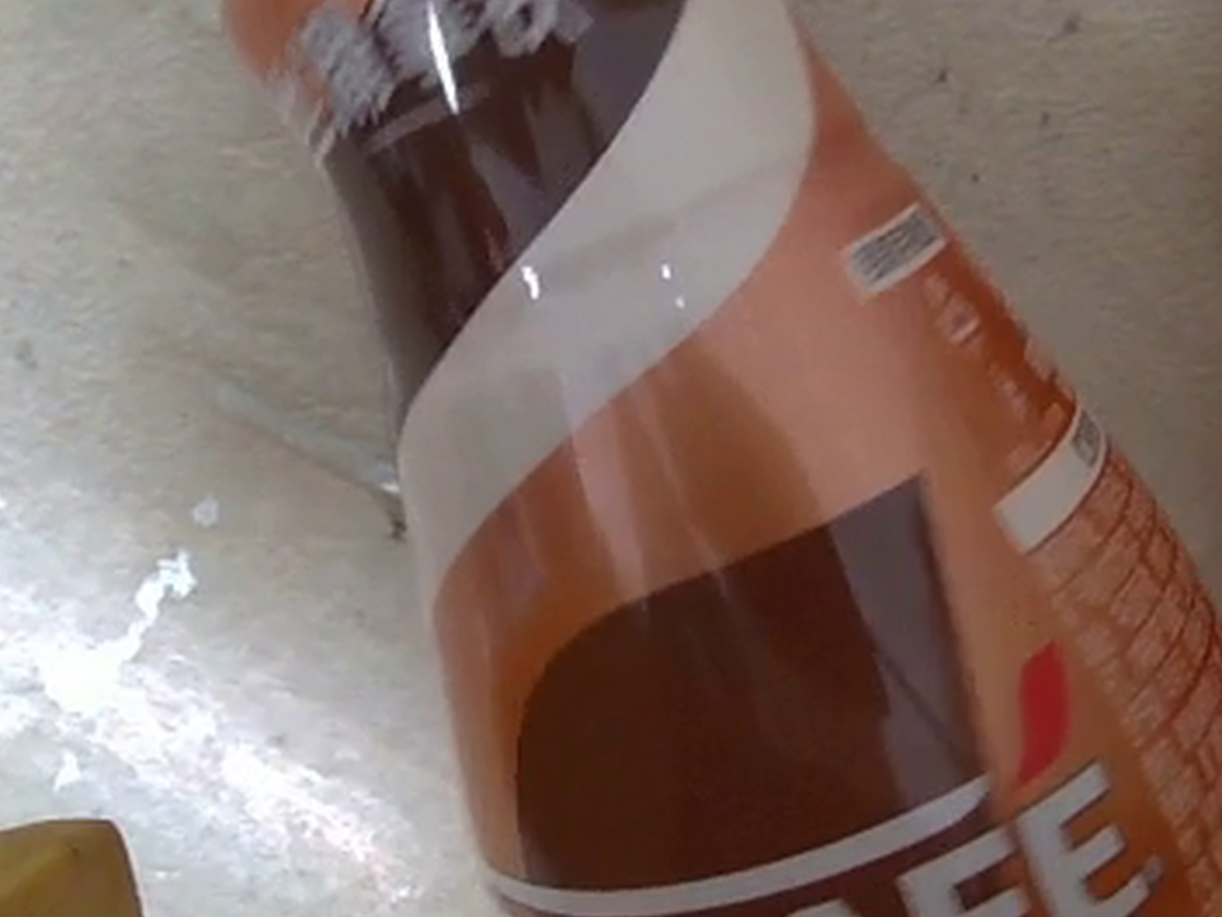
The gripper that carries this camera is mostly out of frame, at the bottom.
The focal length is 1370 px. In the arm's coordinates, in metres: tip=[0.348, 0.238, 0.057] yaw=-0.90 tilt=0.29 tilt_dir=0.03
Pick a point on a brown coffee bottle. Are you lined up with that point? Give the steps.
Brown coffee bottle: pixel (775, 616)
Spot straight below the gripper: (741, 888)
Gap right in the picture ≈ 0.001 m
Gap up in the picture ≈ 0.024 m
Picture right, in the arm's axes = (cos(yaw), sin(yaw)) = (cos(-0.90), sin(-0.90)) = (0.622, -0.783)
Picture up, in the arm's axes = (-sin(yaw), cos(yaw)) = (0.783, 0.622)
Move = gap right * picture right + gap up * picture up = 0.001 * (0.622, -0.783) + 0.024 * (0.783, 0.622) = (0.019, 0.014) m
Goal = tip + move = (0.348, 0.238) + (0.019, 0.014) = (0.367, 0.252) m
Distance to move = sqrt(0.019^2 + 0.014^2) = 0.024 m
Lined up (within 0.02 m)? 0.024 >= 0.02, so no
